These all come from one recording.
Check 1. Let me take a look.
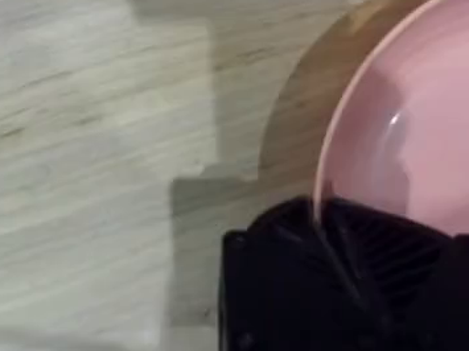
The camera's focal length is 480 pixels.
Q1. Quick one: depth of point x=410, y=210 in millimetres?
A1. ~211 millimetres

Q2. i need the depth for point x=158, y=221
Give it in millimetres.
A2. ~211 millimetres

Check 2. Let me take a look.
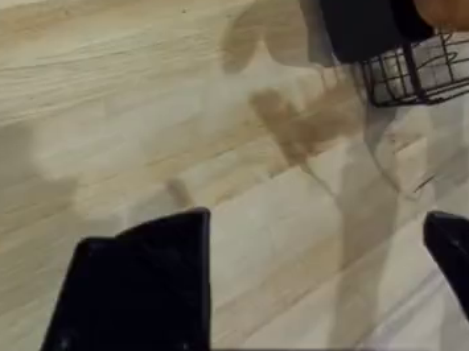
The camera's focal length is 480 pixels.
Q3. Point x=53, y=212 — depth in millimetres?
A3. ~394 millimetres

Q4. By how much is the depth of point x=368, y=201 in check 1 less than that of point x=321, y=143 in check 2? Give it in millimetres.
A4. 366 millimetres

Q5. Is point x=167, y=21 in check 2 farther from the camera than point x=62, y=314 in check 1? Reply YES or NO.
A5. YES

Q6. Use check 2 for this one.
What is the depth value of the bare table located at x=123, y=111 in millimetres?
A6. ~437 millimetres

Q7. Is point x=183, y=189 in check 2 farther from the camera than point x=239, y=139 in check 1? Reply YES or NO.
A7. YES

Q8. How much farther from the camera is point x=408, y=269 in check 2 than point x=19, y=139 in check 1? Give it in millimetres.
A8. 446 millimetres

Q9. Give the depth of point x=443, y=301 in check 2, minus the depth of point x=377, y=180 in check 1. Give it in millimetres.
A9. 468 millimetres

